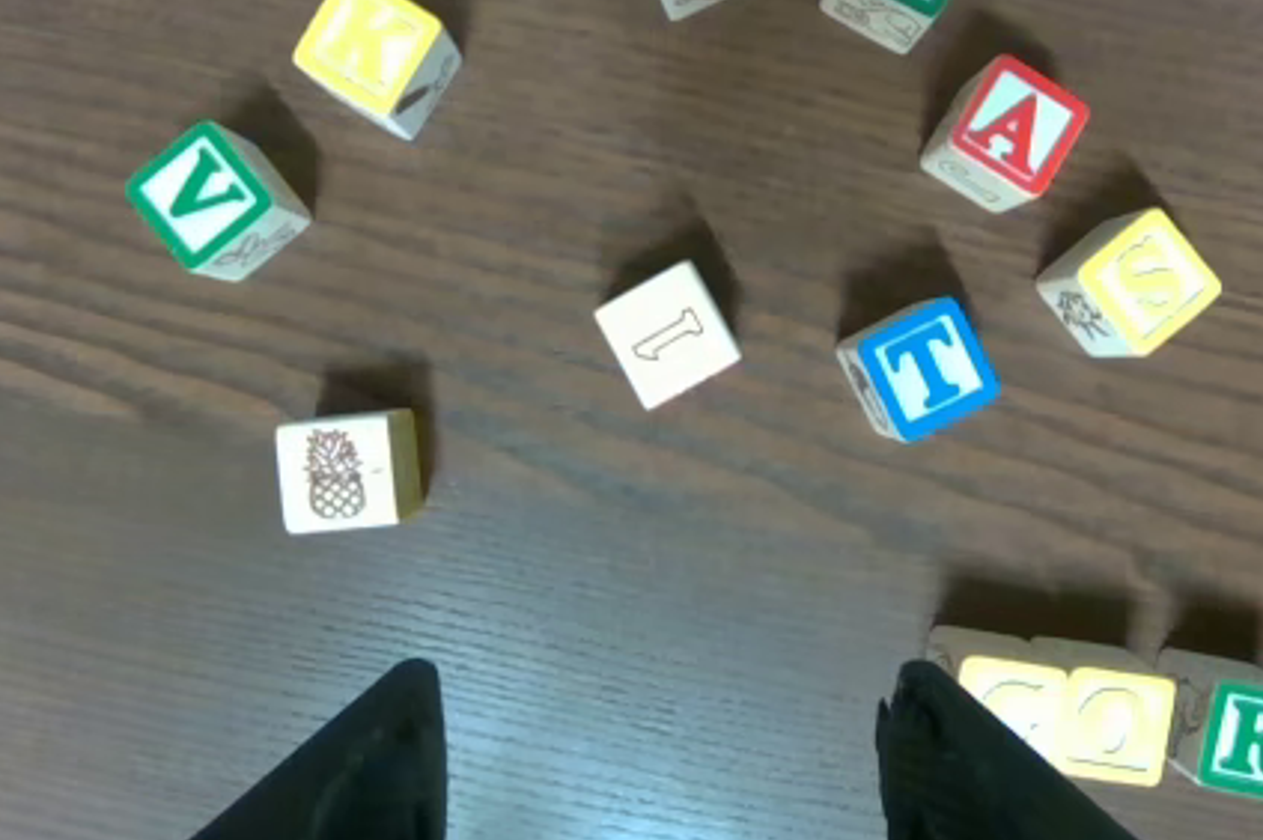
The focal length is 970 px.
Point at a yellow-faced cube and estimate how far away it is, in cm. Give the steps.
Position in the image: (382, 61)
Edges: (316, 14), (442, 92)
Size in pixels = sqrt((442 - 316)^2 + (92 - 14)^2) = 148 px
Actual size ≈ 3.8 cm
Distance = focal length * actual size / size in pixels = 970 * 3.8 / 148 = 24.9 cm
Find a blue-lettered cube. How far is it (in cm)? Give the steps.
Position in the image: (924, 379)
Edges: (891, 316), (946, 425)
Size in pixels = sqrt((946 - 891)^2 + (425 - 316)^2) = 122 px
Actual size ≈ 3.3 cm
Distance = focal length * actual size / size in pixels = 970 * 3.3 / 122 = 26.2 cm
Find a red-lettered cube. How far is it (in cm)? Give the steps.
Position in the image: (996, 153)
Edges: (968, 198), (1042, 79)
Size in pixels = sqrt((1042 - 968)^2 + (198 - 79)^2) = 140 px
Actual size ≈ 3.7 cm
Distance = focal length * actual size / size in pixels = 970 * 3.7 / 140 = 25.6 cm
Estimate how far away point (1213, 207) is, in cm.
29.0
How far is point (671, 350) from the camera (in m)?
0.26
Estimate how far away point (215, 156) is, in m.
0.26
